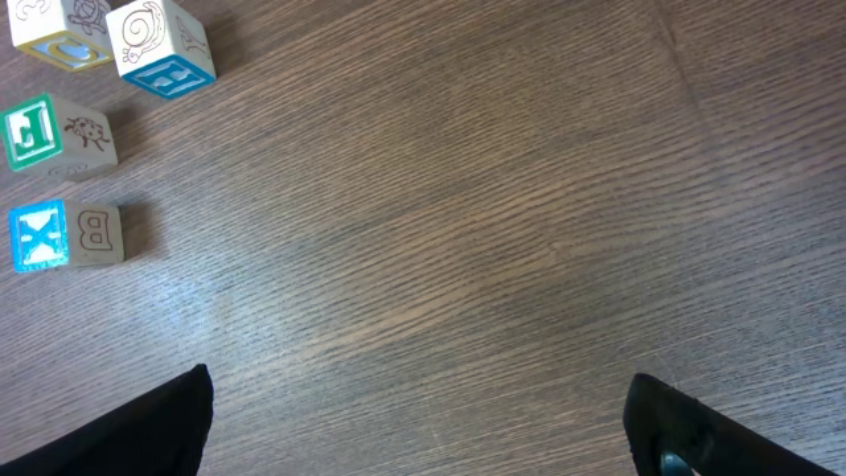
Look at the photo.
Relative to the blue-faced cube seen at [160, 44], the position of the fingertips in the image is lower.
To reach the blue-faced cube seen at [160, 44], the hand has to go left.
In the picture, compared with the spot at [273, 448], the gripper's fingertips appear higher.
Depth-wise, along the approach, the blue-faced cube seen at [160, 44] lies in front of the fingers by 5.3in.
